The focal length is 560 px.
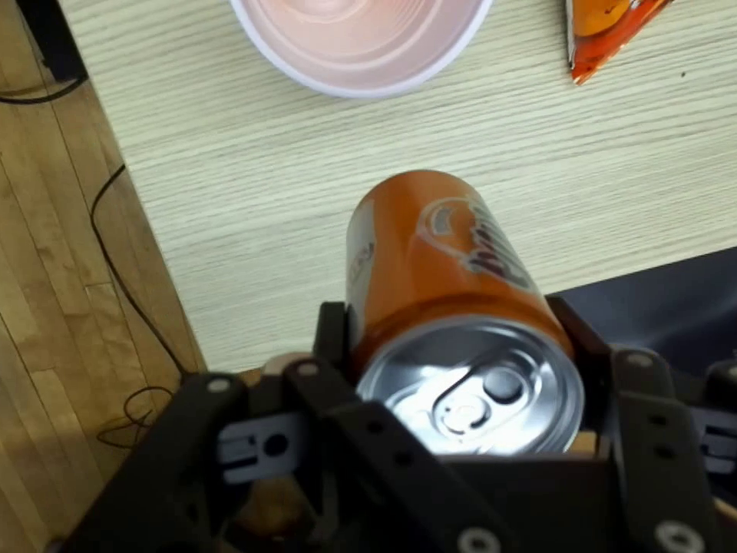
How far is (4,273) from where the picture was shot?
1.090 m

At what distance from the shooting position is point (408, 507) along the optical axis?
3.01 inches

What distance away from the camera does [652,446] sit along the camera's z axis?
0.308ft

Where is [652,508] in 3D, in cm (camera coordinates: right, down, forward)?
(3.8, 3.1, 7.8)

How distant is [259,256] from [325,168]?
0.230 ft

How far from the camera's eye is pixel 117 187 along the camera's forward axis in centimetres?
105.2

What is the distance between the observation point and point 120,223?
1087 millimetres

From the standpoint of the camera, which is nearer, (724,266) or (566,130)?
(566,130)

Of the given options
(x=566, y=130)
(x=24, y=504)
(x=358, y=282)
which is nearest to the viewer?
(x=358, y=282)

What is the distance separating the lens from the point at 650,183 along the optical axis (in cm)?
36.8

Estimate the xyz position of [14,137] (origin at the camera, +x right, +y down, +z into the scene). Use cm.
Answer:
(-63.3, -24.8, 97.3)

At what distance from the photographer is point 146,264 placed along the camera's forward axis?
1.143m

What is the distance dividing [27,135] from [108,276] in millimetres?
308

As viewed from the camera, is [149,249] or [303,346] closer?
[303,346]

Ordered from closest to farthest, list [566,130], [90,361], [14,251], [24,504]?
[566,130], [14,251], [90,361], [24,504]

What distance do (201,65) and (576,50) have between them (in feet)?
0.654

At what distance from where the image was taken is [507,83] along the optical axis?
12.71 inches

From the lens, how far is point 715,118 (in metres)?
0.354

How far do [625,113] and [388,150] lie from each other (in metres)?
0.143

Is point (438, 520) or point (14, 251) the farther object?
point (14, 251)

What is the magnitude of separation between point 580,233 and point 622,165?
49 mm

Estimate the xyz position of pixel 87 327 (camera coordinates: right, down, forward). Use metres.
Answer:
(-0.606, 0.110, 1.185)
